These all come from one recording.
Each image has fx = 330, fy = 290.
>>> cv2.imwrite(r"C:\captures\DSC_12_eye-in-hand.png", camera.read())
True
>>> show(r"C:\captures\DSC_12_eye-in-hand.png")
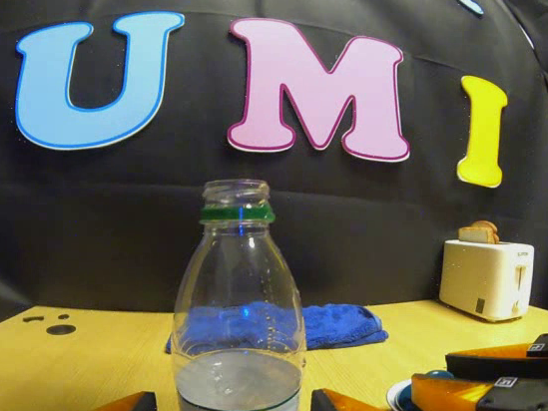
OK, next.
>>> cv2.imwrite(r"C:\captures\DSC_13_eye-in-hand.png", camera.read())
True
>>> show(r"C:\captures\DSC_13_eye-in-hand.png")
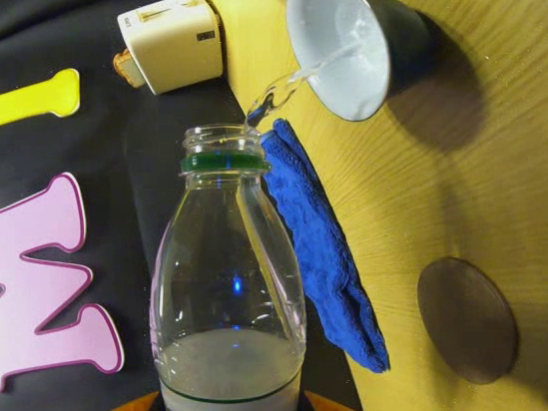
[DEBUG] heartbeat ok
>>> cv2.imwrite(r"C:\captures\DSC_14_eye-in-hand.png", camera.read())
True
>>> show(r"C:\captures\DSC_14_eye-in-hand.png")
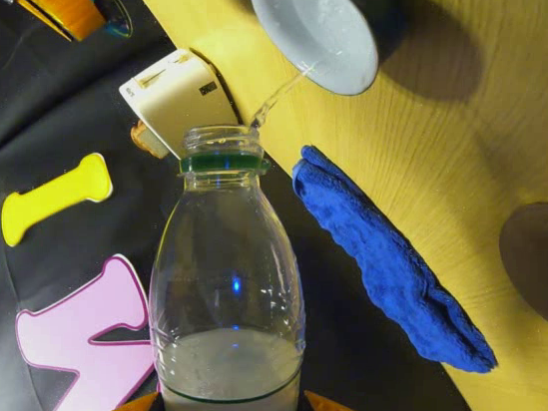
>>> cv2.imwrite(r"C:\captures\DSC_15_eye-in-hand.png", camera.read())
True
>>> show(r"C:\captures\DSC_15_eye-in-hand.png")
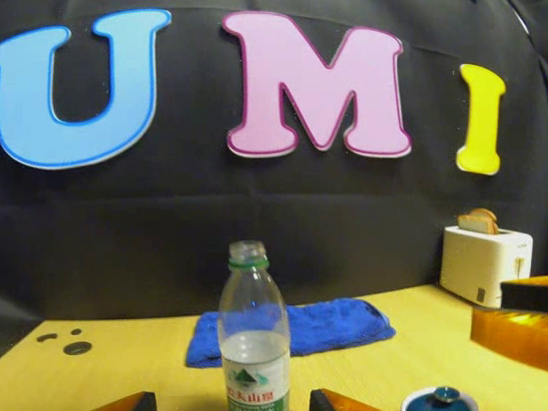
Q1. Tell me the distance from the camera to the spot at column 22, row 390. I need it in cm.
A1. 26.8

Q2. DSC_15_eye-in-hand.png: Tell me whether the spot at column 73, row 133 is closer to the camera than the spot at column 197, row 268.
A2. yes

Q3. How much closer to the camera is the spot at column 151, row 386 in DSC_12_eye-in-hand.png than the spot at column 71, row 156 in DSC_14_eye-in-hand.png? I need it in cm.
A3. 36.3

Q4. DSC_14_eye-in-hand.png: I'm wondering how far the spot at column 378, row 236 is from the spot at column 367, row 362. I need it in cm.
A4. 20.5

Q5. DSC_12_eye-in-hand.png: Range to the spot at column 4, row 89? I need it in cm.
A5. 42.0

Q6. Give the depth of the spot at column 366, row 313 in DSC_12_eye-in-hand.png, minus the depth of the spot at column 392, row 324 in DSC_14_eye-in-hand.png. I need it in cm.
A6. 8.2

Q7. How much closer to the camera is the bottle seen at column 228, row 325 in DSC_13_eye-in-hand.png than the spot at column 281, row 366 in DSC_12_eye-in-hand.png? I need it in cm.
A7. 2.5

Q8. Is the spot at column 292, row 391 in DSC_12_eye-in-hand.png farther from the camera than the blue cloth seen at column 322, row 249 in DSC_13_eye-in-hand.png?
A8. no

